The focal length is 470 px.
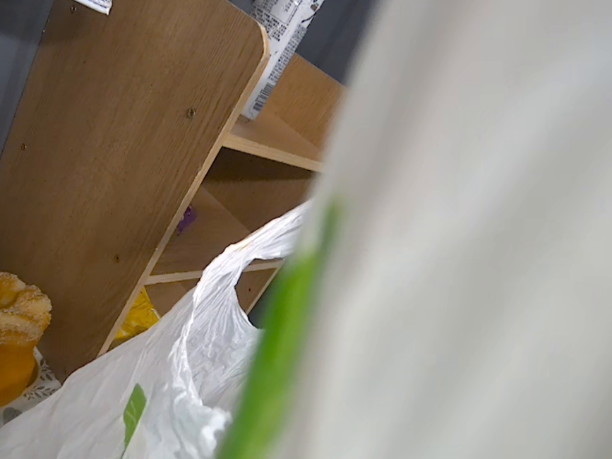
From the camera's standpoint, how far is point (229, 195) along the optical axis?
753mm

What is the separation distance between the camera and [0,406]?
1.285 ft

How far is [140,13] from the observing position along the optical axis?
0.433 m

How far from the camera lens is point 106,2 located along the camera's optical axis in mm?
389

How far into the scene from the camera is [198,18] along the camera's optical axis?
409 mm

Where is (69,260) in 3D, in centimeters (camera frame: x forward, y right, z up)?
(47.3, -25.7, -3.1)

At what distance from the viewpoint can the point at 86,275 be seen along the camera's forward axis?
46.3 centimetres

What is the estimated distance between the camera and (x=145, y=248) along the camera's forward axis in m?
0.431

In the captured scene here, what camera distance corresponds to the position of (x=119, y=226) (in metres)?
0.443

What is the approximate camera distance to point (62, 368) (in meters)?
0.480
